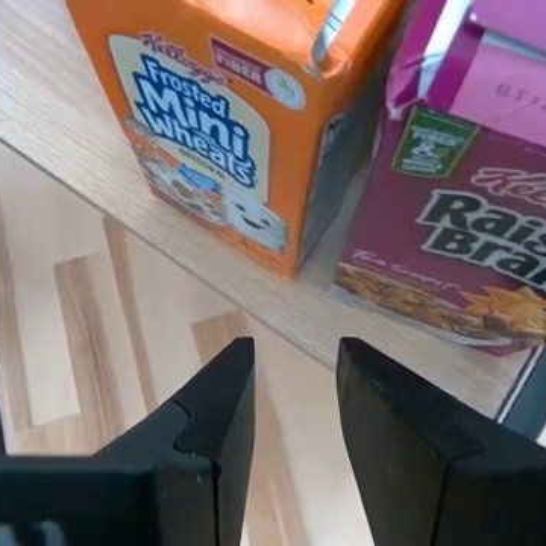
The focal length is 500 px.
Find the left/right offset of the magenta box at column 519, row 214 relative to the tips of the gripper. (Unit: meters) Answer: right by 0.044 m
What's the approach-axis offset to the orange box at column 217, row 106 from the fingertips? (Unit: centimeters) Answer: 2.9 cm
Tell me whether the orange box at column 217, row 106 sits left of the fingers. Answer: yes
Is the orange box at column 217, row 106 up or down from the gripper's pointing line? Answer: up
